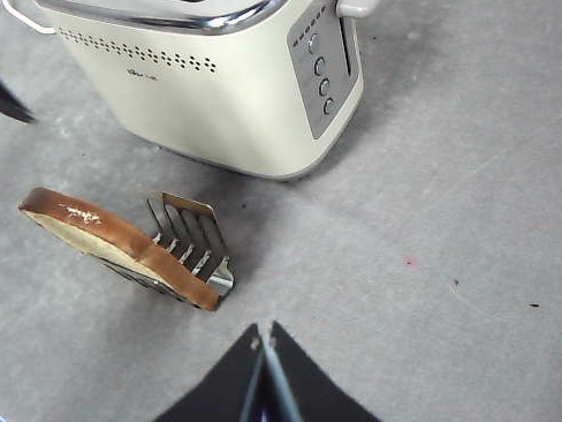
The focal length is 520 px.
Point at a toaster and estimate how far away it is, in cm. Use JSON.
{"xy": [226, 61], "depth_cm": 35.0}
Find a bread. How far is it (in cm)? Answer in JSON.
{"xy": [92, 231], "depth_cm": 30.0}
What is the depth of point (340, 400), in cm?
9.1
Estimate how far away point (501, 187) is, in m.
0.413
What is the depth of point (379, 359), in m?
0.368
